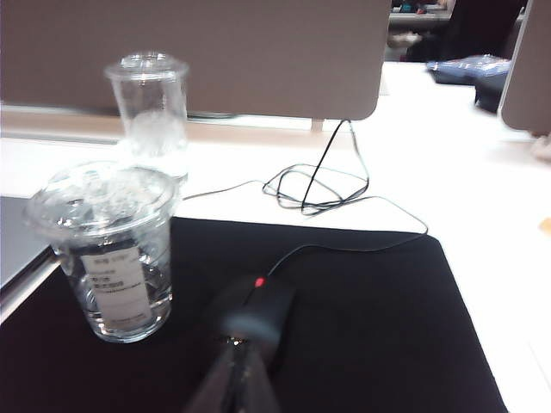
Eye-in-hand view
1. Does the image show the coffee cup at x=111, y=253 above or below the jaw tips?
Above.
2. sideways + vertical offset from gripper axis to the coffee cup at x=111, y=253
9.7 centimeters left, then 6.9 centimeters down.
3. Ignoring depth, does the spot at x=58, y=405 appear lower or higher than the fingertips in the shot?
Lower.
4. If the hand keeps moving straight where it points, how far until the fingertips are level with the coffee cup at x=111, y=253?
About 12.5 centimeters.
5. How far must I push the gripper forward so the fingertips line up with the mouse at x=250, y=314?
About 13.1 centimeters.
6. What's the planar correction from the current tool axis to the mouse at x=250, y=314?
1.4 centimeters left, then 12.7 centimeters down.
